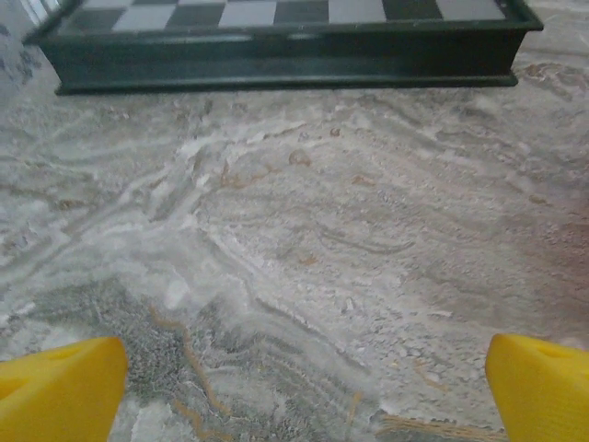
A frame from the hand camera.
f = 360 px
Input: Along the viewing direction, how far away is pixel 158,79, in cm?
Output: 27.4 centimeters
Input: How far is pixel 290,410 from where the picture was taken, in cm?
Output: 14.1 centimeters
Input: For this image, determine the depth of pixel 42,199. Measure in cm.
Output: 21.7 centimeters
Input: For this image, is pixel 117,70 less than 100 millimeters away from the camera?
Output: no
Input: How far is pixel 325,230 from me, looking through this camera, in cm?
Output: 19.2 centimeters
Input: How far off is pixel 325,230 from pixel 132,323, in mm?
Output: 104 millimeters
